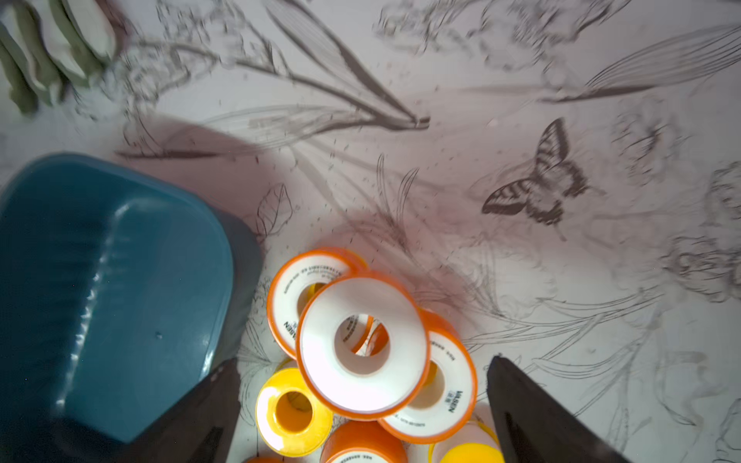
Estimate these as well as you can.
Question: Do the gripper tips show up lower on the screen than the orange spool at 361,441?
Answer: no

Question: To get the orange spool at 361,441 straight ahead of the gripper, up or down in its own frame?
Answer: down

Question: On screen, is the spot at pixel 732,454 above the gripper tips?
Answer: no

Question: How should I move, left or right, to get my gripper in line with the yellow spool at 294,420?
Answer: left

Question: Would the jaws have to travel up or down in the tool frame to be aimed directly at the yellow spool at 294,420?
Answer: down

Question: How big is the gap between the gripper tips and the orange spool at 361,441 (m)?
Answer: 0.129

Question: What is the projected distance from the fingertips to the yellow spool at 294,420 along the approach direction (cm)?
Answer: 4.7

